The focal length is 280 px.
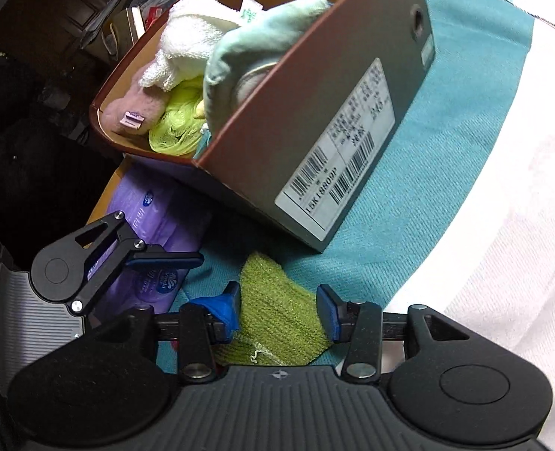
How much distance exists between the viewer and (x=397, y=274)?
0.147 meters

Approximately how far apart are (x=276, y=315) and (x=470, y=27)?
295 mm

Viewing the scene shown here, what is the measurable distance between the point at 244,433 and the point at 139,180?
0.219 meters

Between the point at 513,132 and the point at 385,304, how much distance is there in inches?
5.67

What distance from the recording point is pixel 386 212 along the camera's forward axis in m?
0.166

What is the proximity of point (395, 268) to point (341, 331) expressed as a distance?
0.244 ft

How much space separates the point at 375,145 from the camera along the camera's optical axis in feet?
0.542

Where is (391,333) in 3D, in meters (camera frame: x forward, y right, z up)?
(0.087, 0.040, -0.038)

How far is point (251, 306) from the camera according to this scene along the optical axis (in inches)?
6.04

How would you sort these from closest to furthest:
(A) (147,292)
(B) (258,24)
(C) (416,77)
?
1. (B) (258,24)
2. (C) (416,77)
3. (A) (147,292)

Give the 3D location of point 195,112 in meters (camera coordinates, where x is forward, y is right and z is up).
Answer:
(0.240, -0.078, 0.106)

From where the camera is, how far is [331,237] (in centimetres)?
17.7

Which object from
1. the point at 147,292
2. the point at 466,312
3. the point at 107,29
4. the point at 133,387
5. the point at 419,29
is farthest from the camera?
the point at 107,29

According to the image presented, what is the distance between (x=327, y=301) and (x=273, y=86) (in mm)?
87

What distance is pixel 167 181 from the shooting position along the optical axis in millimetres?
194

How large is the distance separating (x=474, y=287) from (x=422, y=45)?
0.170 m

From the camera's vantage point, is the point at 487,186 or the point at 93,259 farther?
the point at 93,259

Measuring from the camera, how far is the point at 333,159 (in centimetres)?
13.9

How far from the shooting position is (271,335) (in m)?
0.151

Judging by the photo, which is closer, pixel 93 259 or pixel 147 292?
pixel 93 259

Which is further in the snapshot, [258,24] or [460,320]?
[460,320]

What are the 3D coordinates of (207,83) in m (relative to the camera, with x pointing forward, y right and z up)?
(0.116, -0.033, 0.067)

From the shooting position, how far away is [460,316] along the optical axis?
0.393 feet
